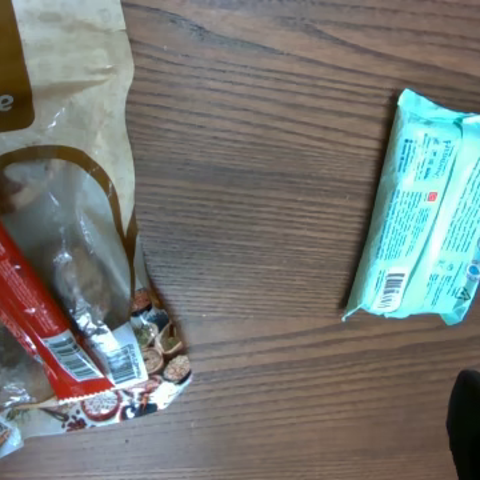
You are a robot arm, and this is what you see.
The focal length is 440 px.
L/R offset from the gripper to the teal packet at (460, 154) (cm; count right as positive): 12.6
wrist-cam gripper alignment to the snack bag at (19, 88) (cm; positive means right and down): (-7.8, -5.1)
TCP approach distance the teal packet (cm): 14.5
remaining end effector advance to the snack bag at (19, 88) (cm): 11.6
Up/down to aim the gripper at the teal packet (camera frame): up
